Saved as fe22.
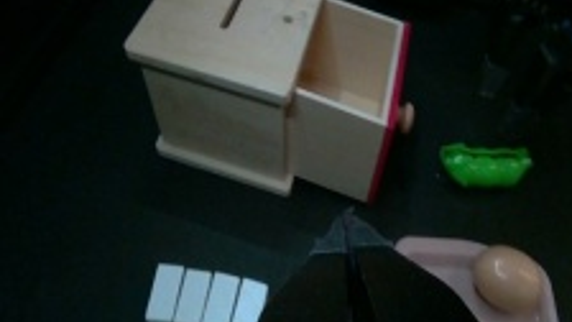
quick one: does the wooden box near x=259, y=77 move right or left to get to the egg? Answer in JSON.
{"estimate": "right"}
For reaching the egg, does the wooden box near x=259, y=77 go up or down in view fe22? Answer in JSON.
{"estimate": "down"}
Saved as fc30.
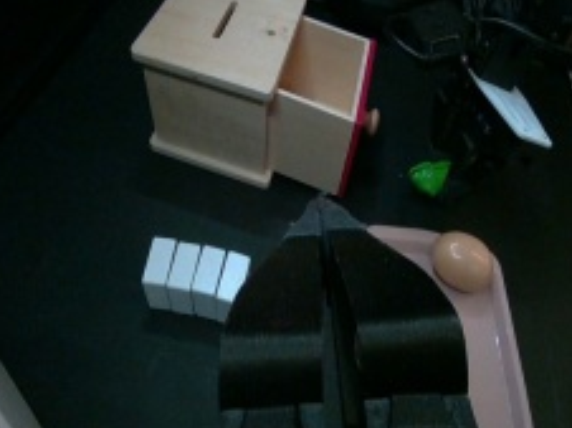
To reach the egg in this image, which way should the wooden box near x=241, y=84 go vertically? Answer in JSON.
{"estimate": "down"}
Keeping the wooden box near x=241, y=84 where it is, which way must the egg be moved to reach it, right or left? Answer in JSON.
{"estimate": "left"}
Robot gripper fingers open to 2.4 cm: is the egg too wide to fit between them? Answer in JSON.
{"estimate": true}
